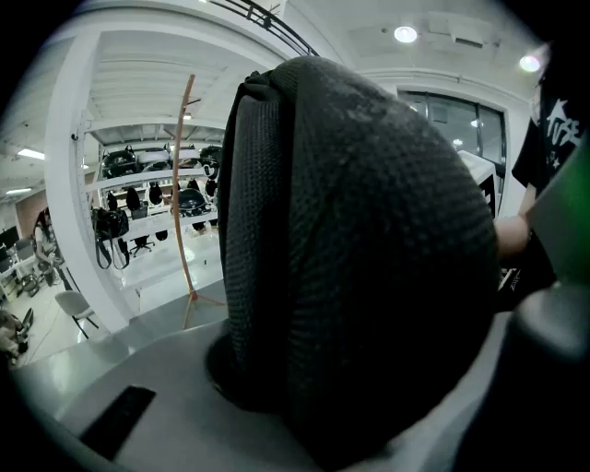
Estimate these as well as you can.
Prompt: From the camera, how far is the spot at (x=214, y=237) in m?
Response: Roughly 1.67 m.

Prompt: The spot at (x=194, y=181) is how far from the camera in m?
Response: Roughly 1.49 m.

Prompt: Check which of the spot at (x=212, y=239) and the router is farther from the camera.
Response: No router in view, so I can't say.

Prompt: I need to know which of the coat rack and the spot at (x=194, y=143) is farther from the camera.
Response: The spot at (x=194, y=143) is deeper.

